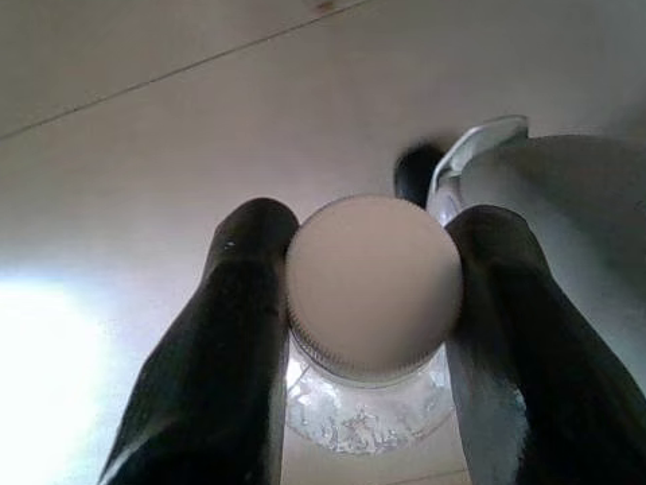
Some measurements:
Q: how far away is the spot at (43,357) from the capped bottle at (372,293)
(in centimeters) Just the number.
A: 83.7
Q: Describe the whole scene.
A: Two dark gripper fingers are on either side of a round, pale cap with a ridged edge, on top of a clear container. Behind it is a light surface with a thin dark line across it and a bright glare on the left. On the right there is a large grey rounded shape, with a shiny metallic-looking edge and a dark object near it.
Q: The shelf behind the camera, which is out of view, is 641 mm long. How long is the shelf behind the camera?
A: The shelf behind the camera is 641 mm long.
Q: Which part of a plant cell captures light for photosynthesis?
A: The chloroplast
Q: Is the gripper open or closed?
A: Closed around a cap
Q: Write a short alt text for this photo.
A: Two dark gripper fingers hold the round, pale cap of a clear container above a light surface.
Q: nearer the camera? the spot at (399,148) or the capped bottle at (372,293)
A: capped bottle at (372,293)
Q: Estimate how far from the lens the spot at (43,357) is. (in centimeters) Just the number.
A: 79.9
